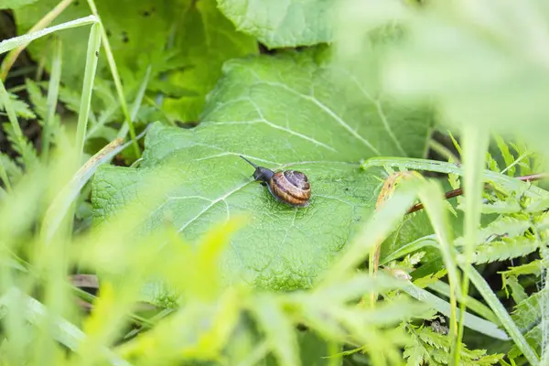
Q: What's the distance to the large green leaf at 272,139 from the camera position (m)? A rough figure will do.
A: 0.45 meters
